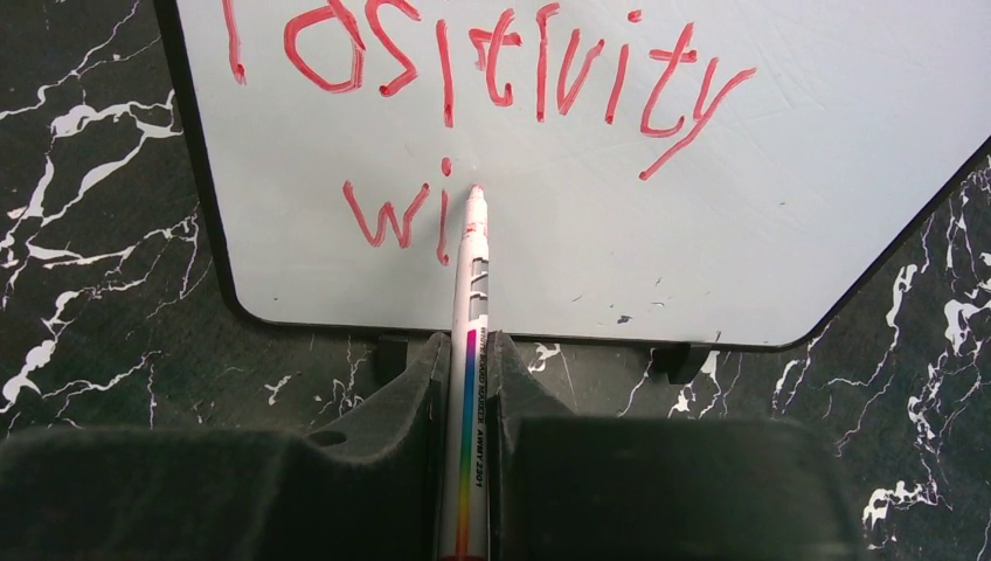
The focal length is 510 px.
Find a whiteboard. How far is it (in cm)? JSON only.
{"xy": [759, 127], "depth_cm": 18.3}
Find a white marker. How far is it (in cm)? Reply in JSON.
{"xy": [469, 426], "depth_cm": 11.6}
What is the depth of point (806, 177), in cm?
20.0
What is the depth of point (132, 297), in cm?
23.6
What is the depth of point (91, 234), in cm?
23.5
